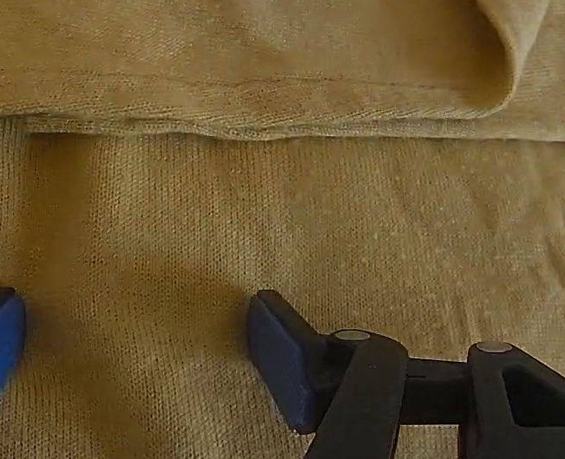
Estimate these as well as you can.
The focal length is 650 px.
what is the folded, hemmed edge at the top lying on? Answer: on more of the same knit fabric
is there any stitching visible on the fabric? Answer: yes, along the edge
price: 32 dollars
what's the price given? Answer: the price given is 32 dollars.
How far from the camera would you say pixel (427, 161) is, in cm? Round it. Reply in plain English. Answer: Its depth is about 18 cm.
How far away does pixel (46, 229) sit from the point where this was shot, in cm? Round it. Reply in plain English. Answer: Depth: 14 cm.
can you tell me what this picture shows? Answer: a close-up of mustard-brown knit fabric with a stitched, folded edge, and a black gripper with blue pads in front of it.
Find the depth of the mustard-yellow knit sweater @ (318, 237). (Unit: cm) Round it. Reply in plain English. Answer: About 16 cm from the camera.
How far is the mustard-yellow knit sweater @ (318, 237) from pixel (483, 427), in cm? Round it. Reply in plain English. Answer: It's about 8 cm.
